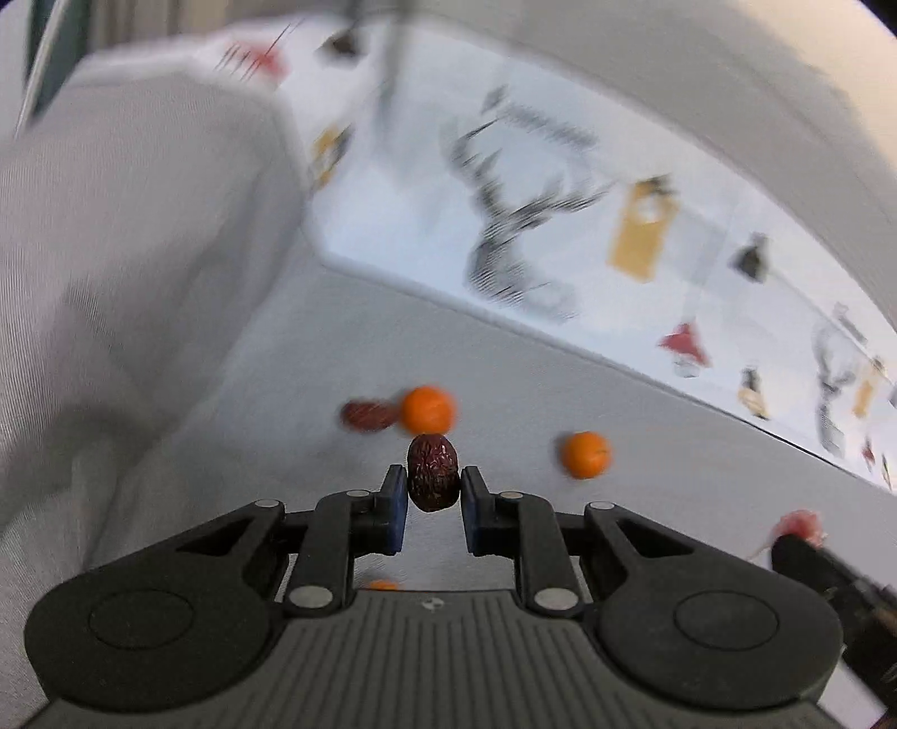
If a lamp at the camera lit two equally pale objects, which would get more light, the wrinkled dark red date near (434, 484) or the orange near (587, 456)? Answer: the wrinkled dark red date
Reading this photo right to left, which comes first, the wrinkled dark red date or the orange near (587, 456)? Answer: the orange
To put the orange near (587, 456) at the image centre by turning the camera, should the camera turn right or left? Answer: right
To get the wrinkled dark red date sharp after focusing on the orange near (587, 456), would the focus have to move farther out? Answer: no
